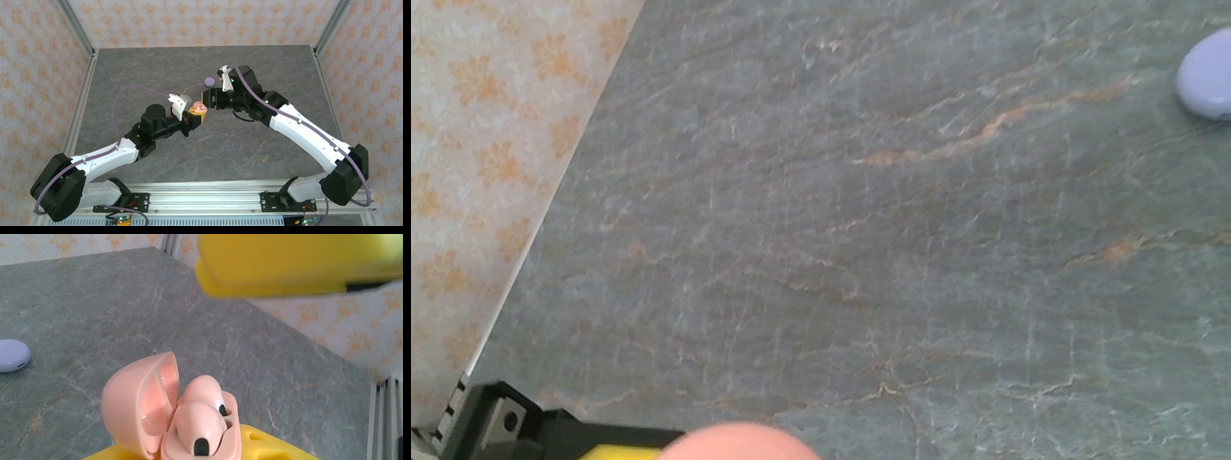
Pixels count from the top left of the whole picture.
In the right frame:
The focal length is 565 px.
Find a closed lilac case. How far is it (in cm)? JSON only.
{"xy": [1209, 75], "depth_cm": 28.6}
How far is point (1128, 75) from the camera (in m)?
0.326
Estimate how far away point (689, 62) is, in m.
0.565
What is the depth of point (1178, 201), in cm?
29.2
